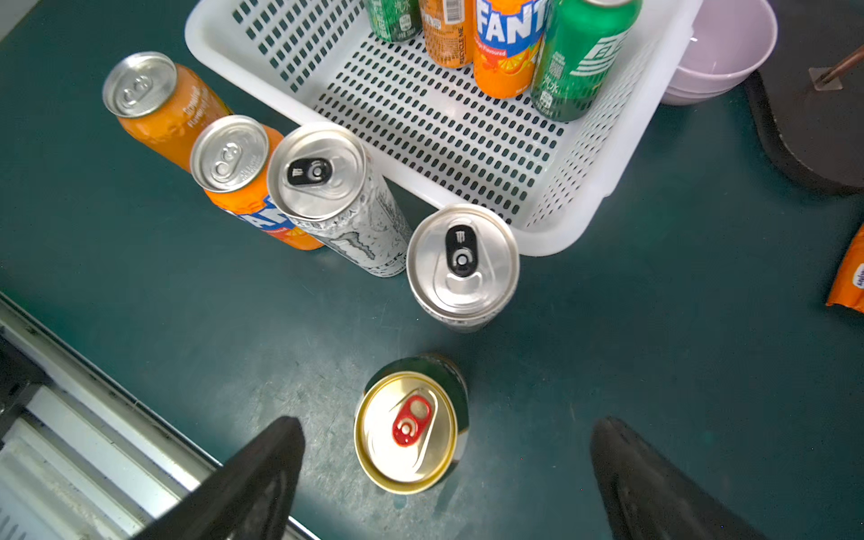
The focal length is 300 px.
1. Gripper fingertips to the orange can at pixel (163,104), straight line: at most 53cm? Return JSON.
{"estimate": true}
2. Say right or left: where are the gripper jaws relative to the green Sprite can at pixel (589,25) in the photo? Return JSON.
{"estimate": "left"}
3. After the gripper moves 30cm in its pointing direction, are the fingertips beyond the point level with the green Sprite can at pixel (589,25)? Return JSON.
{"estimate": true}
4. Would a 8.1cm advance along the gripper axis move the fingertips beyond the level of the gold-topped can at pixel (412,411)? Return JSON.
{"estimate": true}
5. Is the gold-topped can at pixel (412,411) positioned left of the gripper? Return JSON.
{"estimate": true}
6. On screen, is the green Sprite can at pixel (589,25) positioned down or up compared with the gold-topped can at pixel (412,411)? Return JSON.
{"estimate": "up"}
